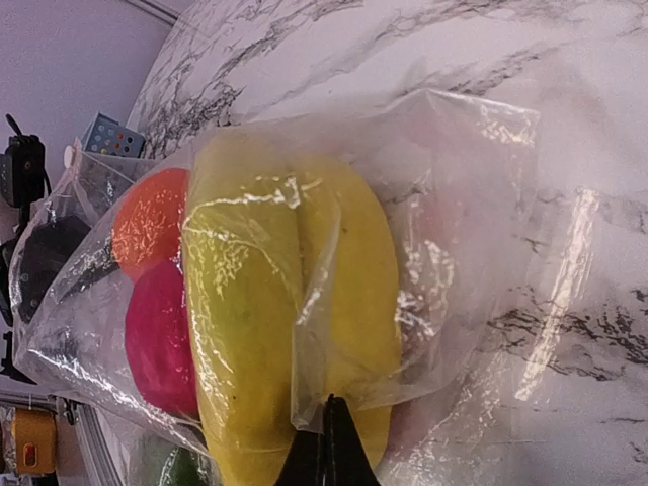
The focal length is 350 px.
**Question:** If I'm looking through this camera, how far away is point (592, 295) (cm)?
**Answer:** 8.1 cm

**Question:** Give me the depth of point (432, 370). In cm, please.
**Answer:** 11.0 cm

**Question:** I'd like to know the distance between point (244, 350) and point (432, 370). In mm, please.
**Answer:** 67 mm

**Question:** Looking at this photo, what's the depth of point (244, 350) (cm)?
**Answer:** 8.2 cm

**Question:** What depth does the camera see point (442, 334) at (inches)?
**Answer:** 4.4 in

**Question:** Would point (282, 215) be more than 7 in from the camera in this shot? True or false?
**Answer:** false

